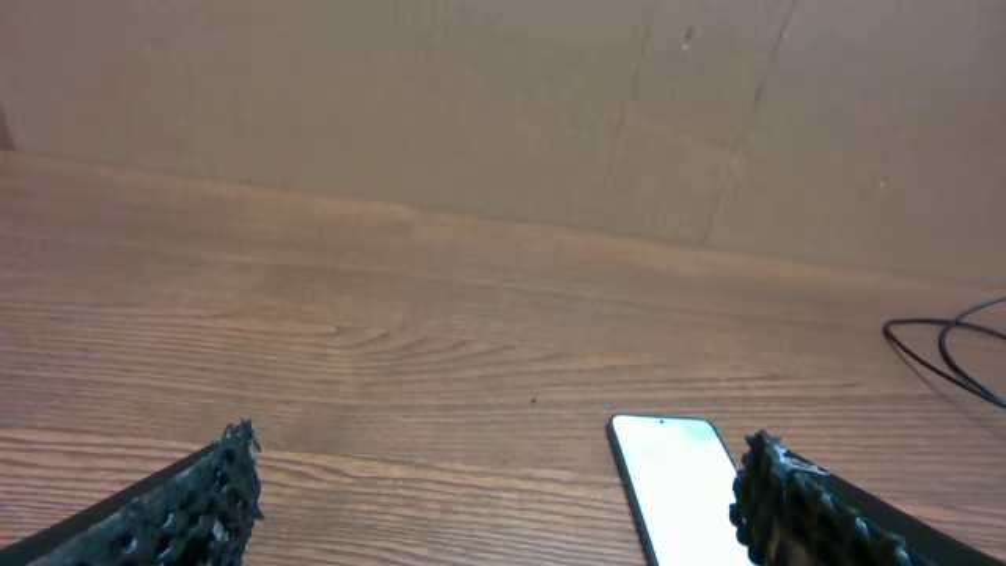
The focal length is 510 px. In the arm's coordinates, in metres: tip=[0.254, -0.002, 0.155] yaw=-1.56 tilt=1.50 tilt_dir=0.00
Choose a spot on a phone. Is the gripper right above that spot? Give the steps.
Phone: at (676, 464)
Going straight down, the gripper lands: below the image
Gap right in the image ≈ 0.137 m
Gap up in the image ≈ 0.151 m
Image right, in the arm's axes = (cos(yaw), sin(yaw)) = (cos(-1.56), sin(-1.56)) = (0.011, -1.000)
Image up, in the arm's axes = (-sin(yaw), cos(yaw)) = (1.000, 0.011)
Move = gap right × image right + gap up × image up = 0.137 × (0.011, -1.000) + 0.151 × (1.000, 0.011) = (0.153, -0.135) m
Target = tip + move = (0.254, -0.002) + (0.153, -0.135) = (0.407, -0.137) m
Distance to move = √(0.153² + (-0.135)²) = 0.204 m
Lined up (within 0.02 m)? 0.204 ≥ 0.02, so no
